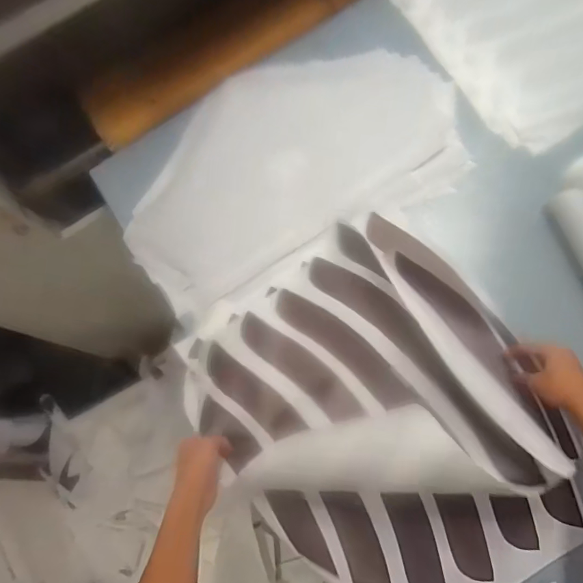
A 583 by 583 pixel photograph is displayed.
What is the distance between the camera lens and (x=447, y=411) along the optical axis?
541mm

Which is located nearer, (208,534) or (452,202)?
(452,202)

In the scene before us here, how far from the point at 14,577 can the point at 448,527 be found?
1046 millimetres

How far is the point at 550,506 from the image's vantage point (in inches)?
20.60

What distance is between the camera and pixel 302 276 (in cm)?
72.7

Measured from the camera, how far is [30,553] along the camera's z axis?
44.47 inches

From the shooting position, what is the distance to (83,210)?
968 millimetres

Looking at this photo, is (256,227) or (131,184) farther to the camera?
(131,184)

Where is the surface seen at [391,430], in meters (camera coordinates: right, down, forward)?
(0.128, 0.172, 0.523)

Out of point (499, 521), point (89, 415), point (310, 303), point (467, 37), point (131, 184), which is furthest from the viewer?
point (89, 415)

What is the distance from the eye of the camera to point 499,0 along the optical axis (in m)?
0.797

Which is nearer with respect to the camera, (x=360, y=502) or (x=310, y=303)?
(x=360, y=502)

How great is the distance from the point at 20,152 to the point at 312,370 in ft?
2.289

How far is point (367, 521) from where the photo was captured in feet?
1.907

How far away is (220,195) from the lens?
0.757m

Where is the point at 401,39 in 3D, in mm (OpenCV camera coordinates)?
(212, -456, 830)

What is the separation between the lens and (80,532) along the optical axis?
1.213 meters

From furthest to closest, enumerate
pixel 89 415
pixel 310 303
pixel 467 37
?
pixel 89 415 > pixel 467 37 > pixel 310 303

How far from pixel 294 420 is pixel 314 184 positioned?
0.381 m

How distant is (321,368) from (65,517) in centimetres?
98.6

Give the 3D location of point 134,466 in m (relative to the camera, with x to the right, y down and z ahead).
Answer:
(-0.441, 0.520, 1.367)

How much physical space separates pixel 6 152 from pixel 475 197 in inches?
33.47

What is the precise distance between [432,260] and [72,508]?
1208 millimetres
